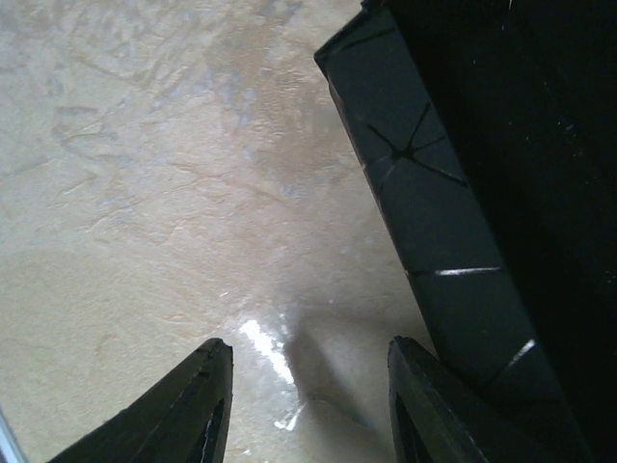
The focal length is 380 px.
What is the distance between the camera and the case at <463, 193> in cm? Answer: 7.4cm
How much extra depth does the spot at <114, 334> have over the spot at <188, 416> in cm? Answer: 7.0cm
Verify: the spot at <594, 182> has smaller depth from the camera than the spot at <91, 153>. (Y/N) Answer: Y
